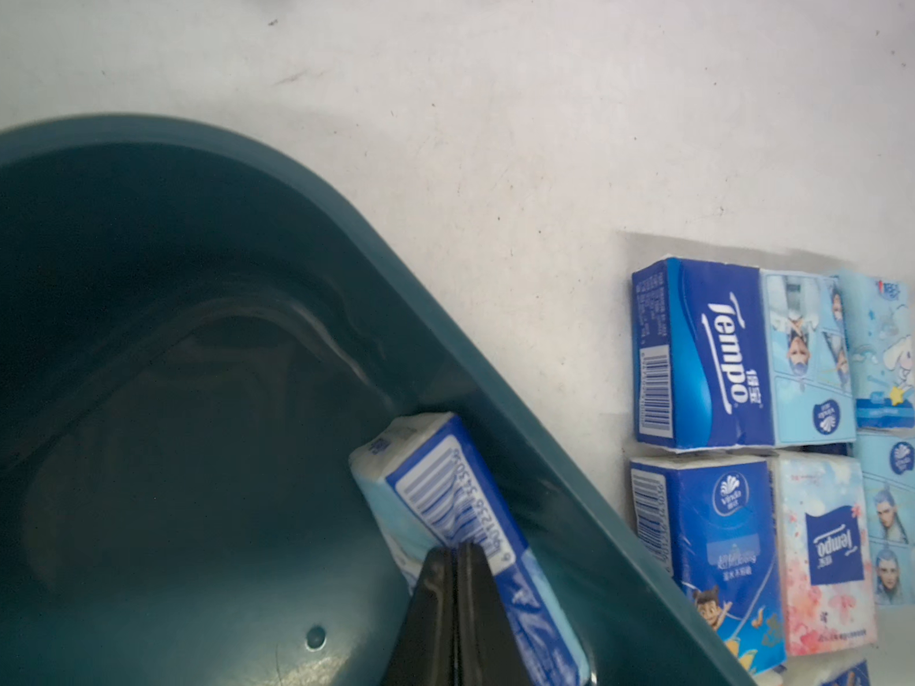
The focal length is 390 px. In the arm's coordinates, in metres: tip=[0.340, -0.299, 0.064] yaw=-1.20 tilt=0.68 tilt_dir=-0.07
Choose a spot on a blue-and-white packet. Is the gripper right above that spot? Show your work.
Blue-and-white packet: pixel (448, 491)
Where the gripper would land: (403, 510)
Error right in the picture ≈ 0.001 m
Error up in the picture ≈ 0.016 m
Picture right, in the arm's axes = (cos(yaw), sin(yaw)) = (cos(-1.20), sin(-1.20)) = (0.362, -0.932)
Picture up, in the arm's axes = (-sin(yaw), cos(yaw)) = (0.932, 0.362)
Move = error right × picture right + error up × picture up = 0.001 × (0.362, -0.932) + 0.016 × (0.932, 0.362) = (0.015, 0.005) m
Target = tip + move = (0.340, -0.299) + (0.015, 0.005) = (0.355, -0.294) m
Distance to move = √(0.015² + 0.005²) = 0.016 m
Lined up (within 0.02 m)? 0.016 < 0.02, so yes
